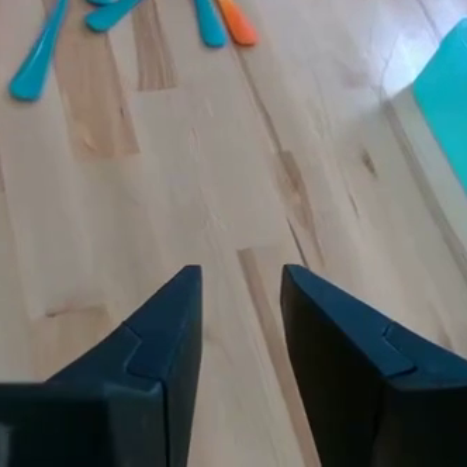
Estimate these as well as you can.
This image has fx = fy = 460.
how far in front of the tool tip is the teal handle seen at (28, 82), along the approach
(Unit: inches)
About 8.7 inches
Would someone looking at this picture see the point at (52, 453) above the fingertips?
No
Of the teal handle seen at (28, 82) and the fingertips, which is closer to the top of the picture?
The teal handle seen at (28, 82)
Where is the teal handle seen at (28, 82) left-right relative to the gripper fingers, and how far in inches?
5.1 inches to the left
